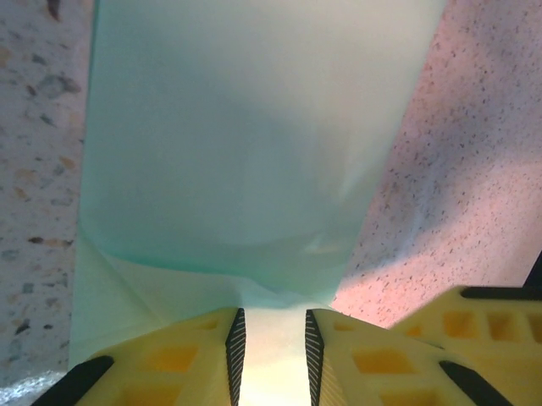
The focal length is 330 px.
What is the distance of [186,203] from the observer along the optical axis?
0.08 meters

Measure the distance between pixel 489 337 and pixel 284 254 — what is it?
68 mm

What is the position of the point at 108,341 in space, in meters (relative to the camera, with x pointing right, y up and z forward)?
(-0.039, -0.034, 0.080)

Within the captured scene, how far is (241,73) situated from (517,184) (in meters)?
0.26

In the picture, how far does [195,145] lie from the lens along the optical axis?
0.243ft

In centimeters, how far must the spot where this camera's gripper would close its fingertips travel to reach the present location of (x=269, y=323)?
2.7

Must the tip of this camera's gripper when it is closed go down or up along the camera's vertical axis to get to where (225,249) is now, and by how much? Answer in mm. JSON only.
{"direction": "up", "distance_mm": 21}

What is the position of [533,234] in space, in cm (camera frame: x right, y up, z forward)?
(29.6, -3.6, 36.9)

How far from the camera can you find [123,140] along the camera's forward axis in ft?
0.21

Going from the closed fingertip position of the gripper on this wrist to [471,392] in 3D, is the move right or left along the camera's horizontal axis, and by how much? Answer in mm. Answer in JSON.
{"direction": "right", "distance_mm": 31}

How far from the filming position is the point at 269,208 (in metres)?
0.10

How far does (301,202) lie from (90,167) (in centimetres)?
6.0

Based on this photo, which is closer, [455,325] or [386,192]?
[455,325]

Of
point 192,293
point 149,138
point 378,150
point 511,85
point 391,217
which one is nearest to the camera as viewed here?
point 149,138

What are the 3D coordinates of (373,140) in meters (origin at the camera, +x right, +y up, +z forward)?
(0.036, 0.021, 0.114)

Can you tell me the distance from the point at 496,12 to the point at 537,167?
18.9cm

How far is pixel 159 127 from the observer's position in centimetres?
6.7

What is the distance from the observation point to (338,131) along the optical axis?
101 millimetres

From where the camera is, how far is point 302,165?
97 mm

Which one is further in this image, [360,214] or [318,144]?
[360,214]

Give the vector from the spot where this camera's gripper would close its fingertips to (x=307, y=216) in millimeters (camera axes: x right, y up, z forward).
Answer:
(11, 30, 14)

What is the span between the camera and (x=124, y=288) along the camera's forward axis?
0.08m

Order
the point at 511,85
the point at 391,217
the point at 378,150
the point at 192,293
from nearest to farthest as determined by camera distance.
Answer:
the point at 192,293, the point at 378,150, the point at 391,217, the point at 511,85

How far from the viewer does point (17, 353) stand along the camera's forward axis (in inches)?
2.65

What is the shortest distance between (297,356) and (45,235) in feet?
0.36

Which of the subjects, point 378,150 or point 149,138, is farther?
point 378,150

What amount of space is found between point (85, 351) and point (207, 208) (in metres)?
0.04
